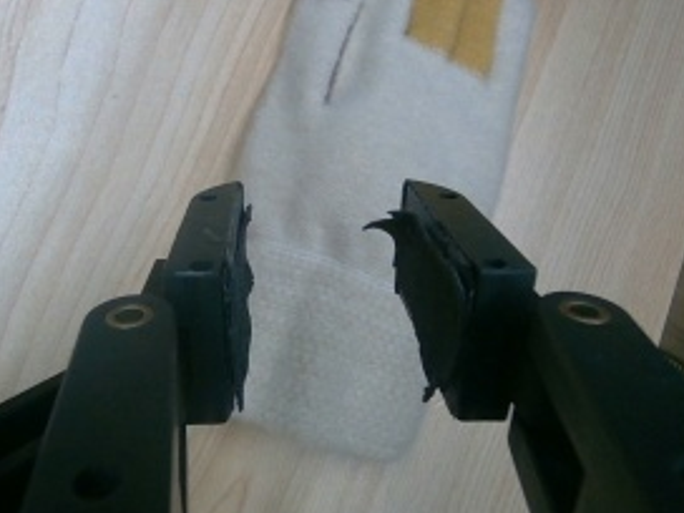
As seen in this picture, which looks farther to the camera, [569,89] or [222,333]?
[569,89]

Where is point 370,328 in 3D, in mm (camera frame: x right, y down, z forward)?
(9, 23, 180)

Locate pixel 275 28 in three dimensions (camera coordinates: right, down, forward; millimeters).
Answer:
(-25, -85, 200)

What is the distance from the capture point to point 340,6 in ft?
0.678

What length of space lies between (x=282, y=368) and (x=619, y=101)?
0.577 ft

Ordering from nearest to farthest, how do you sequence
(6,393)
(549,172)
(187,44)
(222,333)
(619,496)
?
(619,496) < (222,333) < (6,393) < (187,44) < (549,172)

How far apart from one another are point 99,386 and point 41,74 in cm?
15.8

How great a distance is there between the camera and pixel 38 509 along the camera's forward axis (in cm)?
4.6

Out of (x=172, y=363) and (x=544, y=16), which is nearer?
(x=172, y=363)

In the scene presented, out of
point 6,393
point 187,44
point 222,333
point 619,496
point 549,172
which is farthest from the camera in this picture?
point 549,172

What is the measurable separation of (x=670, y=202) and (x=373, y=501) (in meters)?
0.166

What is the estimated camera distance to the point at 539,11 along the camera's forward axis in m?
0.230

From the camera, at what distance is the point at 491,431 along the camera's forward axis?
199 millimetres

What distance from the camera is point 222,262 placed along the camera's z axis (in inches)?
3.16

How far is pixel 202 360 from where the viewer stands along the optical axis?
8.0 cm

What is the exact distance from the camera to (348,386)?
6.86 inches

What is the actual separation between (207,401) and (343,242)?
106mm

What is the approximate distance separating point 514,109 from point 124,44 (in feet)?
0.491

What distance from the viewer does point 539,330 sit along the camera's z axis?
7.6 centimetres

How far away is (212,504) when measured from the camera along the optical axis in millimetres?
171

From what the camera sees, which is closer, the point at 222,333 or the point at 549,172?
the point at 222,333

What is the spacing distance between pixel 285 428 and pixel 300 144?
0.095 metres

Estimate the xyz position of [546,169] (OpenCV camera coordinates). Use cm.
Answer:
(7.9, -3.4, 22.0)
